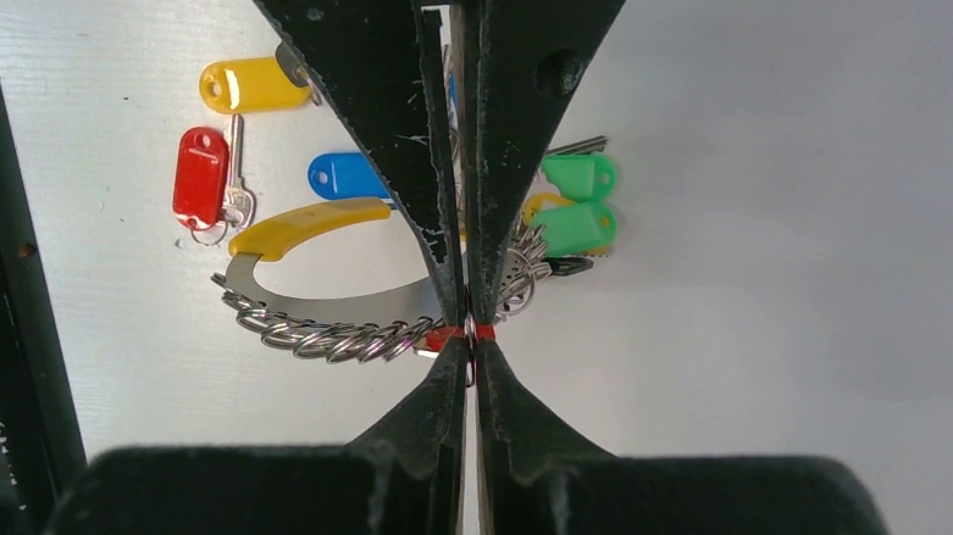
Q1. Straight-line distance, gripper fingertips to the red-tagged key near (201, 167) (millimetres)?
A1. about 174 mm

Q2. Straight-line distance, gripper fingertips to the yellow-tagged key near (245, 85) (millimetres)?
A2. about 168 mm

